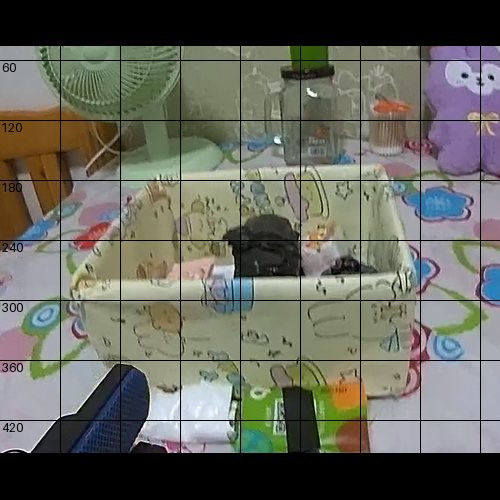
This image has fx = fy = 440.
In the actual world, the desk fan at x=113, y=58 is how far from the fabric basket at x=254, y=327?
roughly 40 centimetres
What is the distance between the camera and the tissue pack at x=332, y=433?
roughly 22 centimetres
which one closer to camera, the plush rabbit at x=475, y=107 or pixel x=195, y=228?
pixel x=195, y=228
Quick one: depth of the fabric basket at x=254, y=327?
roughly 23 centimetres
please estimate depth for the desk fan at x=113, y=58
roughly 47 centimetres
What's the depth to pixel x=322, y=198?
roughly 34 centimetres
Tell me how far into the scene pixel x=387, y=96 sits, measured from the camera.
roughly 63 centimetres
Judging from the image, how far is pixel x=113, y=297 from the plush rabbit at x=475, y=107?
roughly 50 centimetres
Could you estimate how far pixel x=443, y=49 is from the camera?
roughly 53 centimetres
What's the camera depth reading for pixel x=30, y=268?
roughly 46 centimetres
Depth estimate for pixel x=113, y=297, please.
roughly 23 centimetres
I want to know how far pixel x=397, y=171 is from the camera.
roughly 55 centimetres
